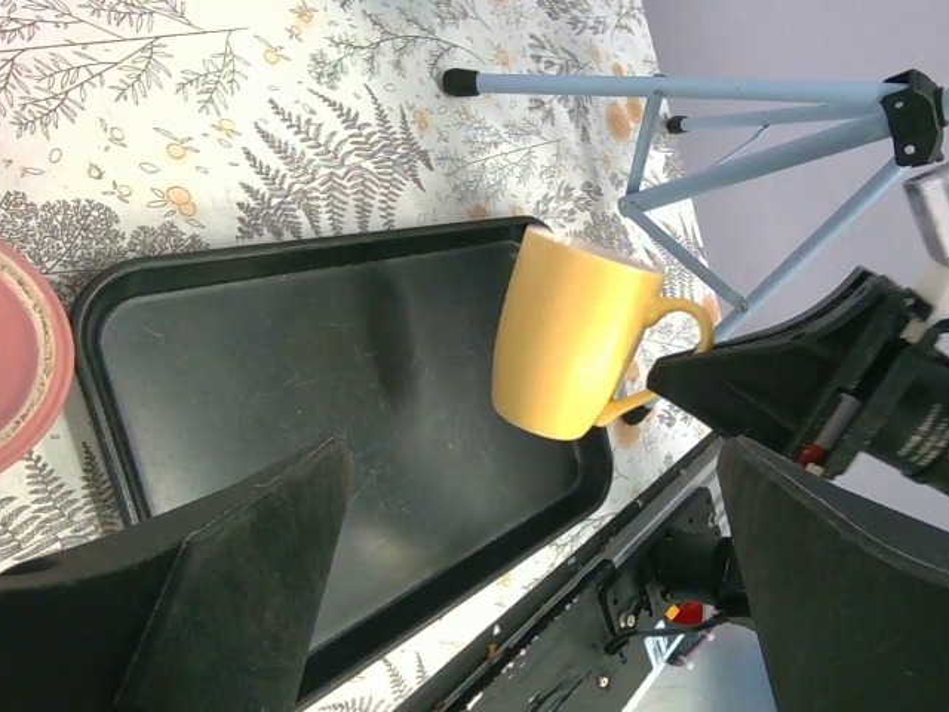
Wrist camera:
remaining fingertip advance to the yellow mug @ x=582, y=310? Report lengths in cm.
roughly 13.7 cm

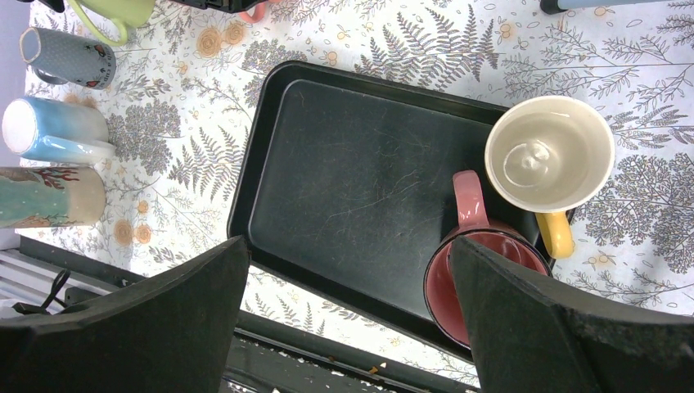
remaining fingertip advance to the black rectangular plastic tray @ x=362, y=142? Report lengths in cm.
roughly 22.0 cm

